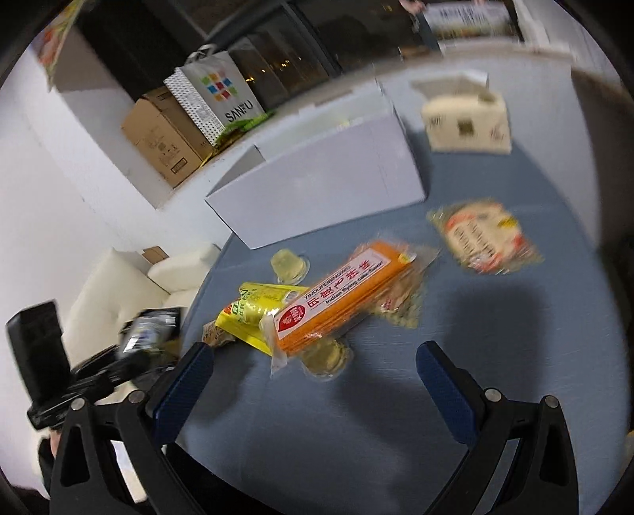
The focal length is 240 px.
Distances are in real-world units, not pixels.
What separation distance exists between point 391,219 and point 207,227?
29.08 inches

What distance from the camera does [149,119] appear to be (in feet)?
1.972

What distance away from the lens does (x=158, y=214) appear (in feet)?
2.706

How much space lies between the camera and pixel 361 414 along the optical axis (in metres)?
0.156

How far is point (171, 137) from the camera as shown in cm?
67.1

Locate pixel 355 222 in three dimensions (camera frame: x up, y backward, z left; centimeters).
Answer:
(6.5, -29.8, -5.4)

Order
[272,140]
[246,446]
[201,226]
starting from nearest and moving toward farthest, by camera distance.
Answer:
[246,446], [272,140], [201,226]

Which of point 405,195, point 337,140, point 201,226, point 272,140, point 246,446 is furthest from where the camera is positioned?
point 201,226

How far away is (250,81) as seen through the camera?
813mm

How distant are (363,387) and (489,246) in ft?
0.494

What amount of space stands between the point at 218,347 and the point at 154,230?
3.075 feet

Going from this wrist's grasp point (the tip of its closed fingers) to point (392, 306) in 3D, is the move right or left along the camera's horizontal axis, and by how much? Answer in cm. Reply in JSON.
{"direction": "right", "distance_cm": 6.2}

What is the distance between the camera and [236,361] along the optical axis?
253mm

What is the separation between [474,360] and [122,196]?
1.211 meters

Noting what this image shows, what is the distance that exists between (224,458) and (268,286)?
205mm

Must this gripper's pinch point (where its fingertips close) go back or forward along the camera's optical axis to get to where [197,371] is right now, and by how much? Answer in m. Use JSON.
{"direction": "back", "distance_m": 0.041}

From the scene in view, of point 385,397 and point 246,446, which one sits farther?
point 246,446

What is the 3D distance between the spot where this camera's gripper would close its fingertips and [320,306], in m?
0.060

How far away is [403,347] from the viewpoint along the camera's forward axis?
6.79 inches

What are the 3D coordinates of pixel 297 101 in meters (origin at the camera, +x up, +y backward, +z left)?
(0.550, -0.636, 0.046)

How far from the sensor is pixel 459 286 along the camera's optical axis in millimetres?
176

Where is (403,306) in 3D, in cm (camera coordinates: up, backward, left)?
(-2.6, -18.5, -7.3)

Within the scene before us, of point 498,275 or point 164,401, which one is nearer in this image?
point 164,401

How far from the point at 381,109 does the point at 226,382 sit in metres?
0.464

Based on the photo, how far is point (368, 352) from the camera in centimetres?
18.6

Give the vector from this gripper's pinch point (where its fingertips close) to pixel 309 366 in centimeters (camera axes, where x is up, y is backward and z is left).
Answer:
(-4.1, -6.4, 0.3)

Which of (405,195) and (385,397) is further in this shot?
(405,195)
